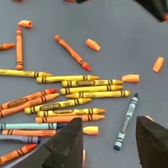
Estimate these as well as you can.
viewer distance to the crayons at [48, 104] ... 301 mm
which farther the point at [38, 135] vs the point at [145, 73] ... the point at [145, 73]
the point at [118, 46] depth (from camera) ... 366 mm
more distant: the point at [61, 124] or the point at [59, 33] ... the point at [59, 33]
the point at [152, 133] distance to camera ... 82 mm
